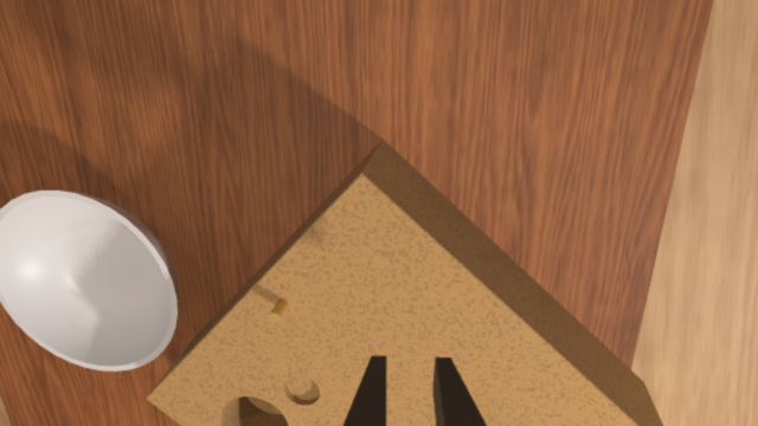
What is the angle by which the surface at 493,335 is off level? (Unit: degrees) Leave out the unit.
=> 0
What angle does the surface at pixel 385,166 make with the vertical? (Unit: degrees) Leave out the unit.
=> 0
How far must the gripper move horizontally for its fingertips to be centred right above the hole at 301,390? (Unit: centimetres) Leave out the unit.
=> 6.7
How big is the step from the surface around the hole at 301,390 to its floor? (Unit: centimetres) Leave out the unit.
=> 0.3
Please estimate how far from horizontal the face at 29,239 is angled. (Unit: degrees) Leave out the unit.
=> 51
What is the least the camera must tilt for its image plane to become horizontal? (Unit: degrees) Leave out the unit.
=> 24
